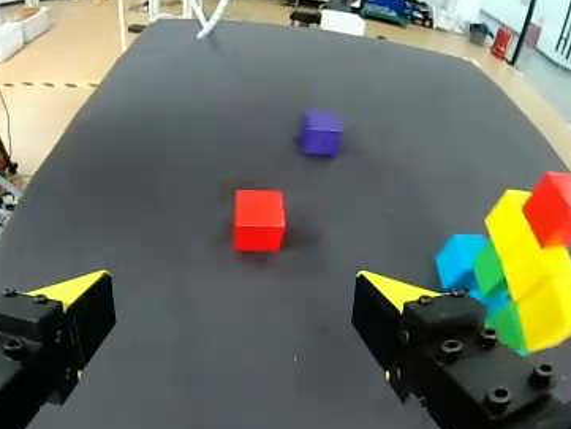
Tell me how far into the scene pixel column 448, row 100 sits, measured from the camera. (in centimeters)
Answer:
43.5 centimeters
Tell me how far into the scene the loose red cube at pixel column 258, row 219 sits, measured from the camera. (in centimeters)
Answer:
20.8 centimeters
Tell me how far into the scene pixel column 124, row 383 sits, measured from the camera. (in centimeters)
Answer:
15.2 centimeters
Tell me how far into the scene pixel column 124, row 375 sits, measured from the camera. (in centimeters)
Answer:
15.5 centimeters
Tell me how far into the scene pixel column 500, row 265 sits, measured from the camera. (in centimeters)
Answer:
17.5 centimeters
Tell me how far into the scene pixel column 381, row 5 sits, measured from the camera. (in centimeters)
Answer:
332.3 centimeters
